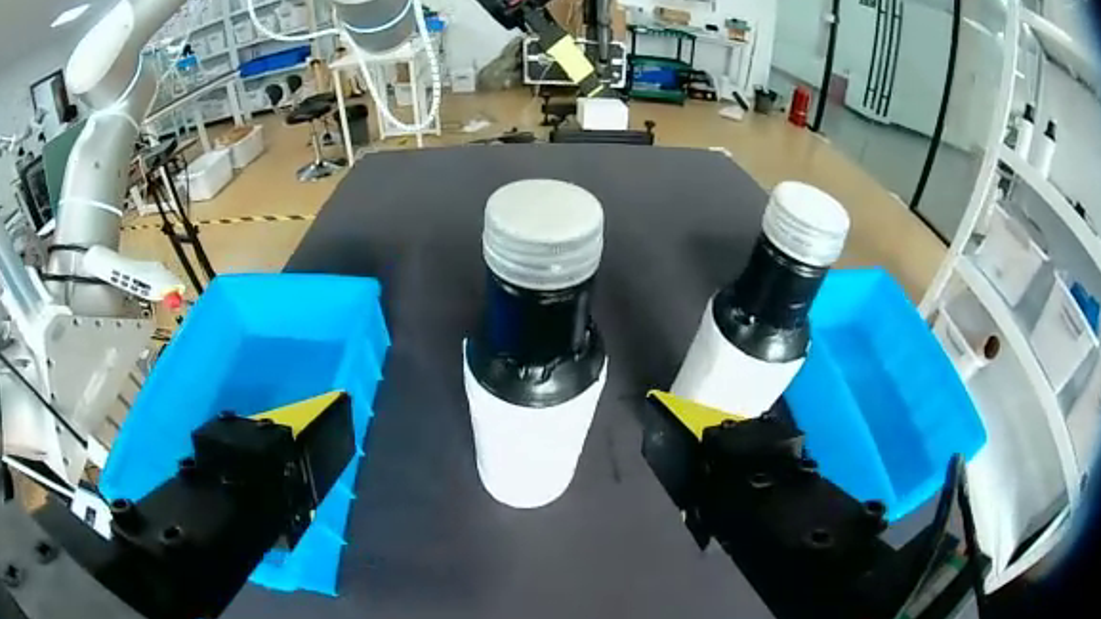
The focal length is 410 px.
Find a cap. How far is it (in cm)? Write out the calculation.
Pixel: (544, 226)
Opposite edges: (483, 234), (603, 234)
Size in pixels = 603 - 483 = 120 px
Real size: about 3.7 cm
Depth = focal length * real size / size in pixels = 410 * 3.7 / 120 = 12.6 cm
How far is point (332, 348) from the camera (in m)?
0.317
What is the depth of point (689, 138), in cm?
286.8
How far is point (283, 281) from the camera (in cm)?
29.0
